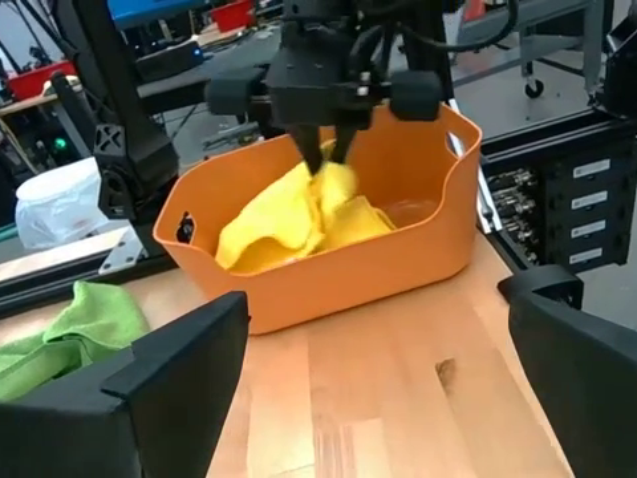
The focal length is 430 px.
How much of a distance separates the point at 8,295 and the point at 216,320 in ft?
2.189

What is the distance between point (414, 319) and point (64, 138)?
515.5 centimetres

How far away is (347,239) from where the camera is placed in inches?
15.50

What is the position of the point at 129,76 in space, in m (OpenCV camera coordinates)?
(-0.198, -0.171, 0.462)

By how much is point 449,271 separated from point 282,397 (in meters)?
0.178

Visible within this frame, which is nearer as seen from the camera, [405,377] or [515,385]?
[515,385]

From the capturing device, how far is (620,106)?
20.35 inches

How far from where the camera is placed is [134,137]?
18.54 inches

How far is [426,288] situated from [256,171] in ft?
0.739

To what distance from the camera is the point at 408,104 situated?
322 millimetres

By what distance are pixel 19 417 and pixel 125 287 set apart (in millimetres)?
555

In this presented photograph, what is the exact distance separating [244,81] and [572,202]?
0.439 metres

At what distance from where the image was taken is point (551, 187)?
1.727 ft

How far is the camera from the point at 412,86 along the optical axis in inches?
12.56

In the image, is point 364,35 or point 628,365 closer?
point 628,365

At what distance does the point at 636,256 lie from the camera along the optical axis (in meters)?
1.624

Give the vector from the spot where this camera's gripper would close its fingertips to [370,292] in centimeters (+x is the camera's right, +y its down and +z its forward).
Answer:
(3.0, 2.7, 26.5)

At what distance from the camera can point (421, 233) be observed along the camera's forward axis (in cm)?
34.0

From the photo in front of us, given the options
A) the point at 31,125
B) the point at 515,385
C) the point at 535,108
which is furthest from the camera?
the point at 31,125

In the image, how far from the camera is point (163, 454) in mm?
69

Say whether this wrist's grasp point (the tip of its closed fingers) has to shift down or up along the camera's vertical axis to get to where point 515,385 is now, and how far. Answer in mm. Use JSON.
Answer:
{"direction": "down", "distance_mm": 77}

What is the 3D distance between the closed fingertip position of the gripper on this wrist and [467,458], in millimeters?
190

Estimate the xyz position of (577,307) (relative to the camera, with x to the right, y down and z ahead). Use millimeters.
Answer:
(206, 54, 328)

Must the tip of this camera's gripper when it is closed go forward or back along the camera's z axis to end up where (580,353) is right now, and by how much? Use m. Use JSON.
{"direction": "back", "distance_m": 0.030}

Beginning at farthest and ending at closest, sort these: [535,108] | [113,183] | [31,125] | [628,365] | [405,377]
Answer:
[31,125] → [535,108] → [113,183] → [405,377] → [628,365]

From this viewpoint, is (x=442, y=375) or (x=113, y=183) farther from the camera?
(x=113, y=183)

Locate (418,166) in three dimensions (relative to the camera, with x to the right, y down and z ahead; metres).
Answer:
(0.111, -0.079, 0.468)
